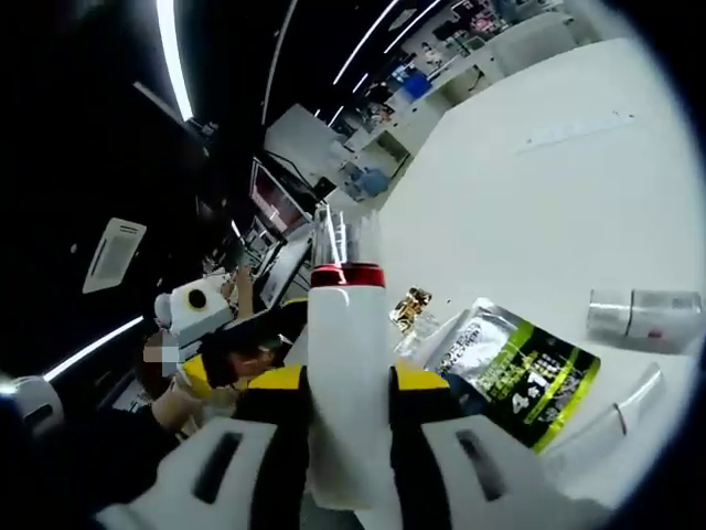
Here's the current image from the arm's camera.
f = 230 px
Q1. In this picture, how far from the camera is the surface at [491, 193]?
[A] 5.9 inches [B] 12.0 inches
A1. B

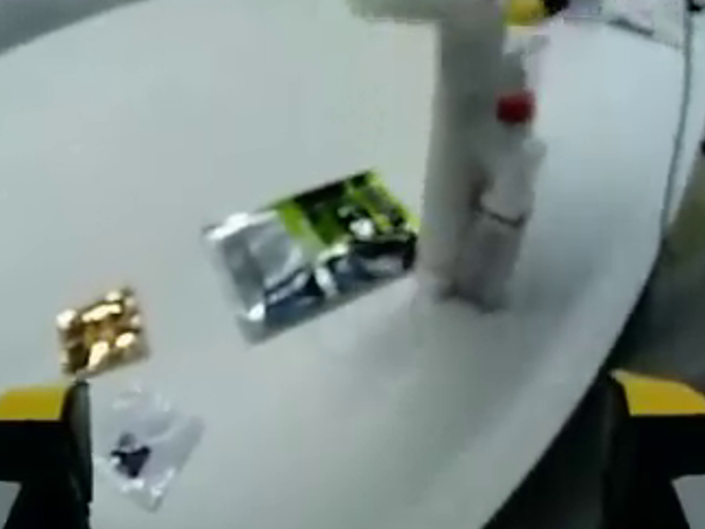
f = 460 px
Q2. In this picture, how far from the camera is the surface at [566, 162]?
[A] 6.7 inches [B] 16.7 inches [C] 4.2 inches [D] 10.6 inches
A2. B

